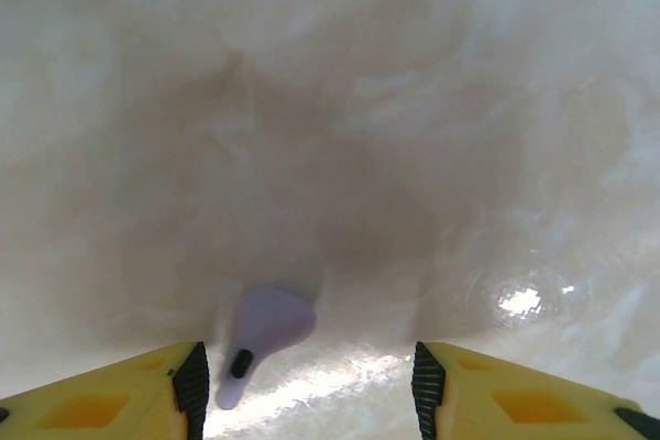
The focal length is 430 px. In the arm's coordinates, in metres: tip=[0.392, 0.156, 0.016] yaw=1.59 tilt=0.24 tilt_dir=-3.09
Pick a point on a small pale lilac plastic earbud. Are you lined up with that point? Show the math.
Small pale lilac plastic earbud: pixel (276, 319)
Where the gripper would land: (312, 344)
Offset right in the image ≈ -0.009 m
Offset up in the image ≈ 0.007 m
Image right, in the arm's axes = (cos(yaw), sin(yaw)) = (cos(1.59), sin(1.59)) = (-0.019, 1.000)
Image up, in the arm's axes = (-sin(yaw), cos(yaw)) = (-1.000, -0.019)
Move = offset right · image right + offset up · image up = -0.009 · (-0.019, 1.000) + 0.007 · (-1.000, -0.019) = (-0.007, -0.009) m
Target = tip + move = (0.392, 0.156) + (-0.007, -0.009) = (0.385, 0.147) m
Distance to move = √((-0.007)² + (-0.009)²) = 0.011 m
Lined up (within 0.02 m)? 0.011 < 0.02, so yes
